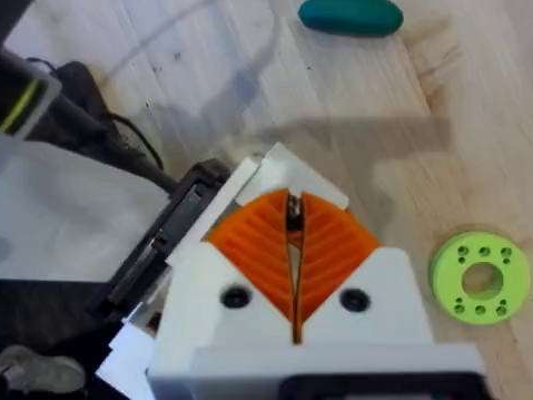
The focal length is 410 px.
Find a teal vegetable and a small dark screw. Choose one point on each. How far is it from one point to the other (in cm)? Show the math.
Teal vegetable: pixel (352, 16), depth ~ 35.1 cm
Small dark screw: pixel (290, 214), depth ~ 16.1 cm
Offset across the image ~ 17.1 cm
Depth offset = 35.1 - 16.1 = 19.0 cm
Total distance = sqrt(offset across the image**2 + depth offset**2) = sqrt(17.1**2 + 19.0**2) = 25.6 cm
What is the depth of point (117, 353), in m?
0.245
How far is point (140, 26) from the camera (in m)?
0.395
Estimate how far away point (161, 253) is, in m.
0.231
